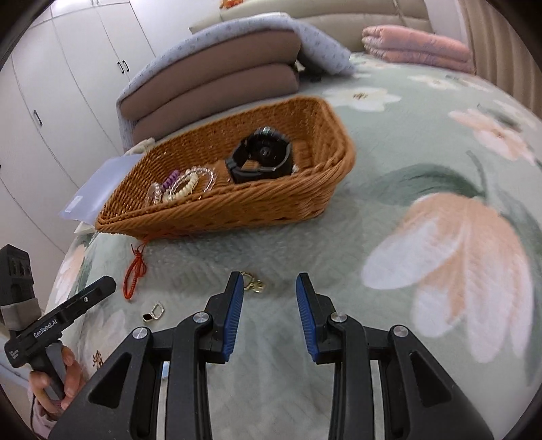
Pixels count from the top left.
Is the gold clasp at 252,282 more distant from the camera than 0.4 meters? (Y/N)
N
i need the depth for the black pendant at 153,313
Report lengths in m.
about 0.163 meters
Camera-to-spot at 264,276 range? Report lengths in m.
about 0.160 meters
